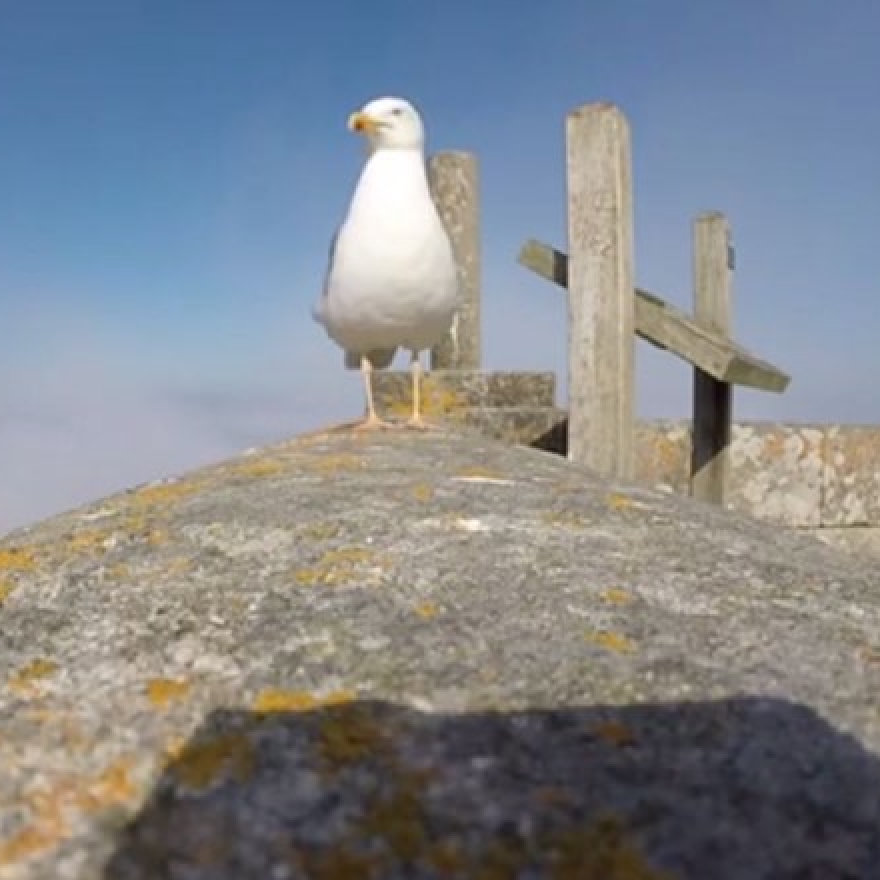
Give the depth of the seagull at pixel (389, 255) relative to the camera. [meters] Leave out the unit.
1.424
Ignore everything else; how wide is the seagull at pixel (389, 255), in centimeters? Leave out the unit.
15.4
